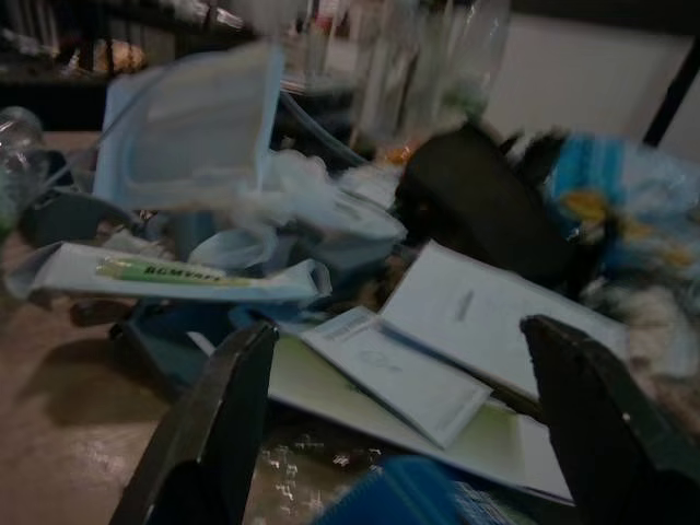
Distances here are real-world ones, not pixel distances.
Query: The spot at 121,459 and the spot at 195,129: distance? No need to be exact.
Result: 23 centimeters.
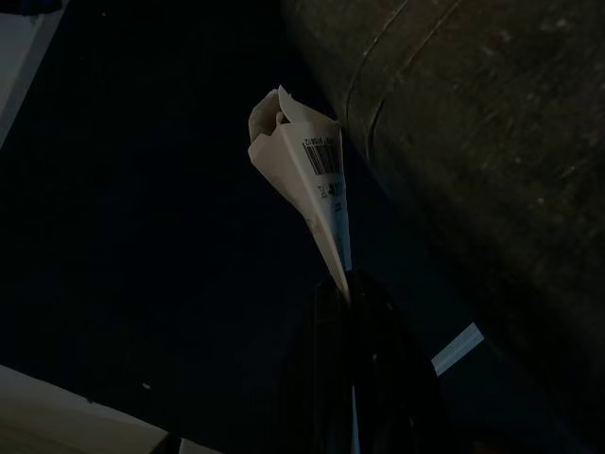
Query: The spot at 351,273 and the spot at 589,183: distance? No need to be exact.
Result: 6 centimeters.
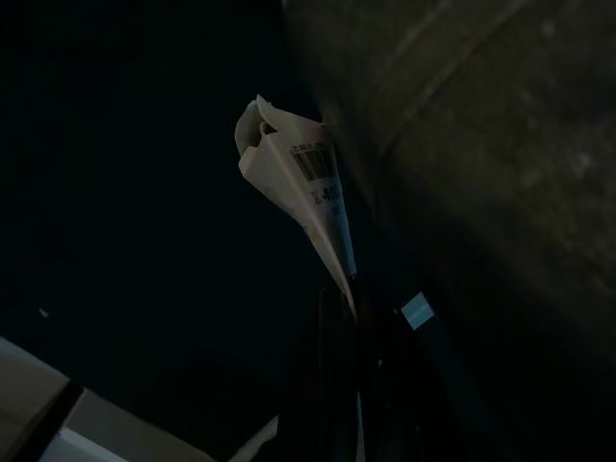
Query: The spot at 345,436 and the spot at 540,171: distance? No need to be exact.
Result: 7 centimeters.
